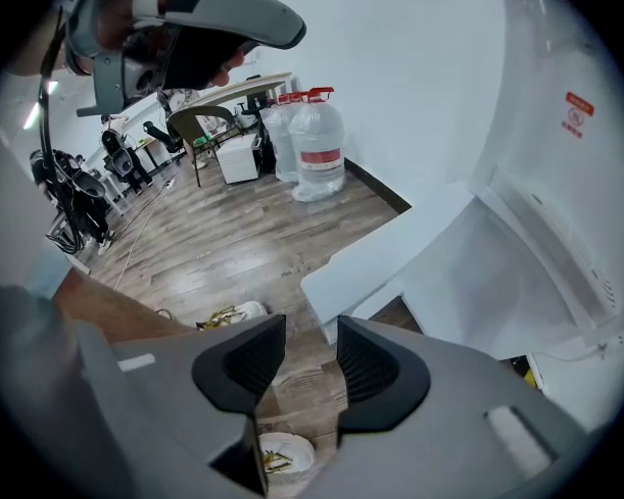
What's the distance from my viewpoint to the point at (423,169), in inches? 17.5 in
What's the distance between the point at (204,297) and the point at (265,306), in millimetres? 265 mm
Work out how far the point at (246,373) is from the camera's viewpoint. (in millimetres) 70 mm
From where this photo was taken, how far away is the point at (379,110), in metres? 0.488 m
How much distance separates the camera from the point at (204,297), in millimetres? 520 mm
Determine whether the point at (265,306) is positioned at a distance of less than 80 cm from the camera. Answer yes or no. yes
